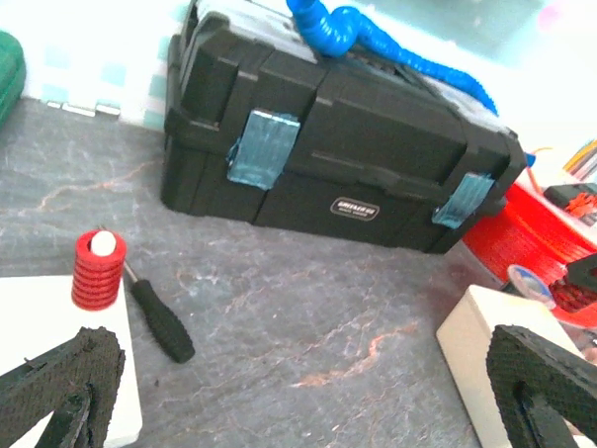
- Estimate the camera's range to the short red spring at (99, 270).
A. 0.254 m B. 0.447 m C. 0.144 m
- A
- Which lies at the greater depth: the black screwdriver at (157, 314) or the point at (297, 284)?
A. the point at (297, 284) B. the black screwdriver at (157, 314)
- A
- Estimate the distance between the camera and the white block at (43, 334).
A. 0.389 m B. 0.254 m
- B
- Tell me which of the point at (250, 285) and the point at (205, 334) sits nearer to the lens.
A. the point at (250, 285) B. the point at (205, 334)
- B
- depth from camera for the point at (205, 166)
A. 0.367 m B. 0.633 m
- A
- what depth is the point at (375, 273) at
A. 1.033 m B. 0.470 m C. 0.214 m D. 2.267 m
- B
